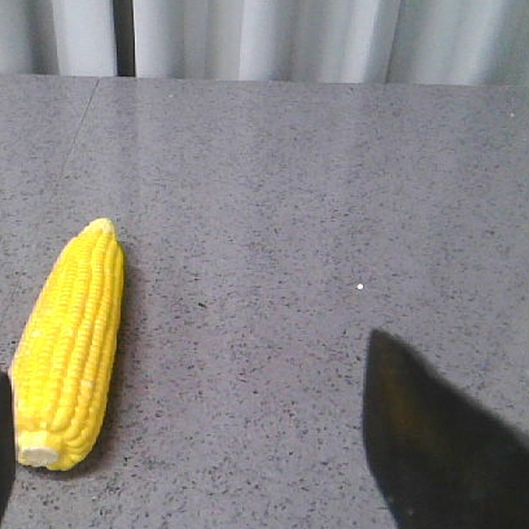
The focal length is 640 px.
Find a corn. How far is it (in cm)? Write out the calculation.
Pixel: (74, 341)
Edge pixels: (22, 334), (115, 350)
Size in the image = √((115 − 22)² + (350 − 334)²) = 94 px
Real size ≈ 4.9 cm
Depth = focal length × real size ÷ size in the image = 640 × 4.9 ÷ 94 = 33.4 cm
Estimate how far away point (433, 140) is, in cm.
59.0
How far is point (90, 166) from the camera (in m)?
0.55
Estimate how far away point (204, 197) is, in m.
0.51
